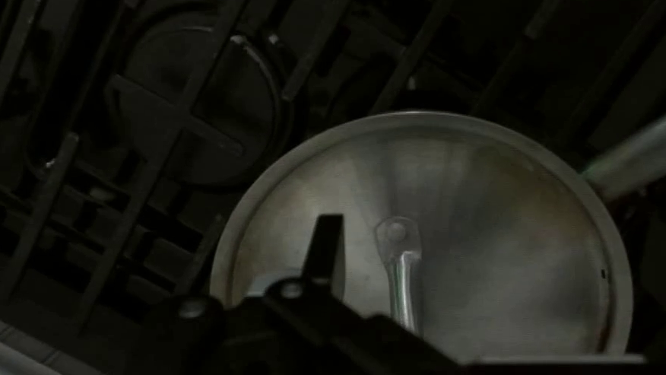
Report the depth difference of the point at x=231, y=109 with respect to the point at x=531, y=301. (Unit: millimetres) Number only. 139
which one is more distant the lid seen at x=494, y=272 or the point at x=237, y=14 point at x=237, y=14
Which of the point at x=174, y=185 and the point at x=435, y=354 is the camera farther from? point at x=174, y=185
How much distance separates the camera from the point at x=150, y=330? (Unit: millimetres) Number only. 106
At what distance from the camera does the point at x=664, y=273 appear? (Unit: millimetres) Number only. 139
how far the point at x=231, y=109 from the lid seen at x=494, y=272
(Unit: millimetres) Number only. 214
